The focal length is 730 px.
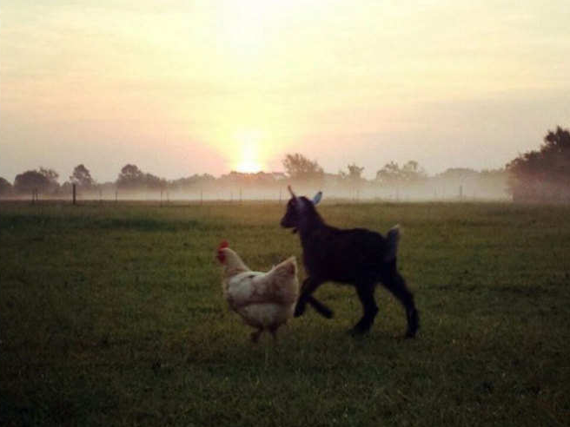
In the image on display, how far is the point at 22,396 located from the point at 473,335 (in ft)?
21.1

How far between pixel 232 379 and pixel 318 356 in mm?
1434

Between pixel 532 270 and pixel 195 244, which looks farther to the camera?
pixel 195 244

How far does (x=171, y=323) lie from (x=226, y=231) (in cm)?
1875

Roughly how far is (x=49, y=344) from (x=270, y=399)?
415 centimetres

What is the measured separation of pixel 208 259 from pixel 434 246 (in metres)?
8.00

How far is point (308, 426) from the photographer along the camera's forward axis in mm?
6930

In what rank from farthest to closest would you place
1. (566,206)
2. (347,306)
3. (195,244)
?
(566,206)
(195,244)
(347,306)

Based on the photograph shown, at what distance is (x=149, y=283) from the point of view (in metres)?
16.3

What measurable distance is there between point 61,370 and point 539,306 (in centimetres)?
886

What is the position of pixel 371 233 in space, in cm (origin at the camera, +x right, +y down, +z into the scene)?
(129, 29, 1084)

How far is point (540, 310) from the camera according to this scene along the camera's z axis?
13.2 m

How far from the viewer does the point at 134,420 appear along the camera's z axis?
23.3 ft

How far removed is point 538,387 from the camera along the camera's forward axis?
8258 millimetres

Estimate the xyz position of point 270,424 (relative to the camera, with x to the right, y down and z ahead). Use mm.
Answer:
(-137, 2028, 6971)

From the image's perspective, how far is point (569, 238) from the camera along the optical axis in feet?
89.6

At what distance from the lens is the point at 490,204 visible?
236ft

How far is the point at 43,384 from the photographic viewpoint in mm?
8291

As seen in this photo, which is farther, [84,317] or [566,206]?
[566,206]

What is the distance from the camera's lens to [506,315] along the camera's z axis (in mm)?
12736

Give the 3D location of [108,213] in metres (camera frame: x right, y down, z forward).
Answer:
(-10.80, -0.03, 44.50)

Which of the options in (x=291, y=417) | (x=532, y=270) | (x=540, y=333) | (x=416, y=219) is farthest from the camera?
(x=416, y=219)

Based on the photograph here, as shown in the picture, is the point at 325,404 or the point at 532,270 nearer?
the point at 325,404
